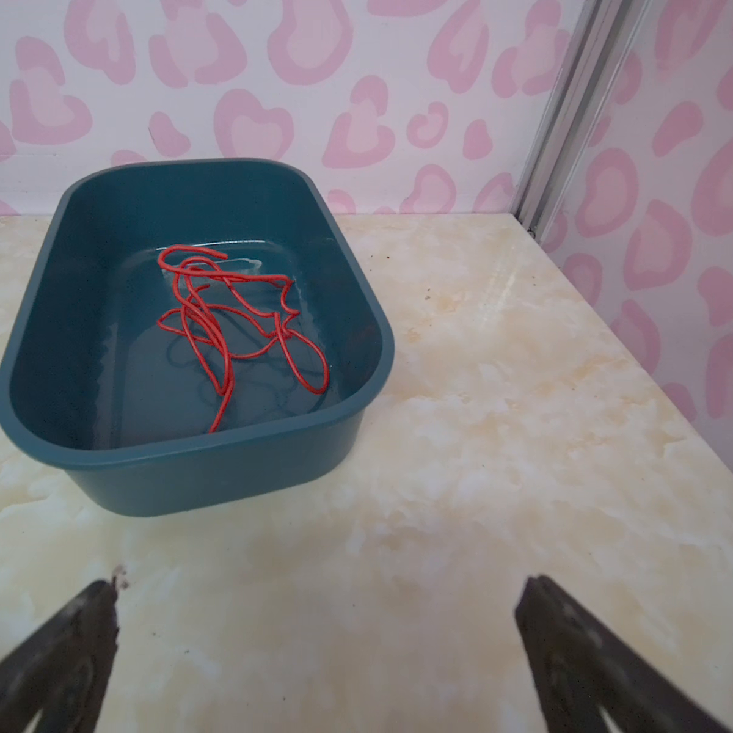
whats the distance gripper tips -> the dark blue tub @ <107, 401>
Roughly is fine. 7 in.
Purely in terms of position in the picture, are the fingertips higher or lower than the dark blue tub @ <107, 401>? Lower.
